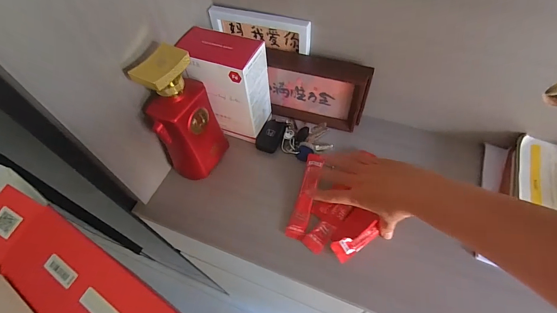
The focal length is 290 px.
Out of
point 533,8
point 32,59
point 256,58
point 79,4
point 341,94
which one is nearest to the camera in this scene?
point 32,59

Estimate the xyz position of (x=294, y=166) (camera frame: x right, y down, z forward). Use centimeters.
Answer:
(2.8, 1.7, 50.1)

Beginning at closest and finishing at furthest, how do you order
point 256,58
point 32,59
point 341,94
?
1. point 32,59
2. point 256,58
3. point 341,94

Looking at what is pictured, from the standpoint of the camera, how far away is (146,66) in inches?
13.60

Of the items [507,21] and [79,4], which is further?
[507,21]

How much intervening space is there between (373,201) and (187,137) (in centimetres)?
27.4

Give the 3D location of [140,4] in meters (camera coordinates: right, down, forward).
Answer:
(-0.170, -0.187, 0.355)

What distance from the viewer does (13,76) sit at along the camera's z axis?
250 mm

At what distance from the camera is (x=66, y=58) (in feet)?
0.937

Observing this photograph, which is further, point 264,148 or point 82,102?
point 264,148

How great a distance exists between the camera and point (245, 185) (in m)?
0.498

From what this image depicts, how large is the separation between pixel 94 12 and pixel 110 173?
199mm

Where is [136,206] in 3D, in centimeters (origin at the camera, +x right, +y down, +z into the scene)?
(-23.4, 8.2, 47.3)

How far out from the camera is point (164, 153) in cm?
47.2

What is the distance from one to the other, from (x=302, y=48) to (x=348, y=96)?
0.111 metres

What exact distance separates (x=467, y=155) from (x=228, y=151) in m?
0.424

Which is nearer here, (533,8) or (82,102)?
(82,102)

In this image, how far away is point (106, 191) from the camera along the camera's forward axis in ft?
1.394

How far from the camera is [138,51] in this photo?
37.0 cm

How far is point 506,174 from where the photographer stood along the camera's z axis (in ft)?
1.502

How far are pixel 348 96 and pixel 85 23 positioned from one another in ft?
1.217

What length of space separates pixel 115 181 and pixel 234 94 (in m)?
0.213

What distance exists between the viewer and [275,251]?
43.6 cm
